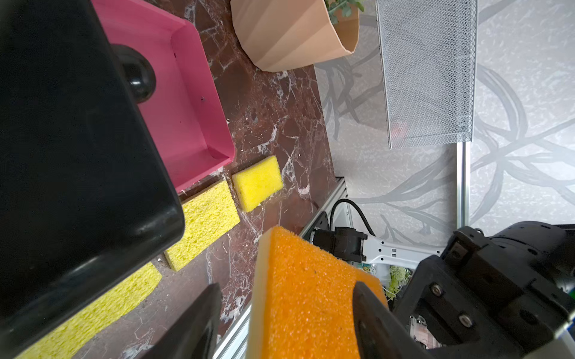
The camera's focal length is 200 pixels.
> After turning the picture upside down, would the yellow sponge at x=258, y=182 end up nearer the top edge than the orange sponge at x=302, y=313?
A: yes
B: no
B
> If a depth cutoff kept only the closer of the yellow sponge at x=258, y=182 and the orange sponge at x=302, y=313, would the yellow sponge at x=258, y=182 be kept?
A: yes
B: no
B
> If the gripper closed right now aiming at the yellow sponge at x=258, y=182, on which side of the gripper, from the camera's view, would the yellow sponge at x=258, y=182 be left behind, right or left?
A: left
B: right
A
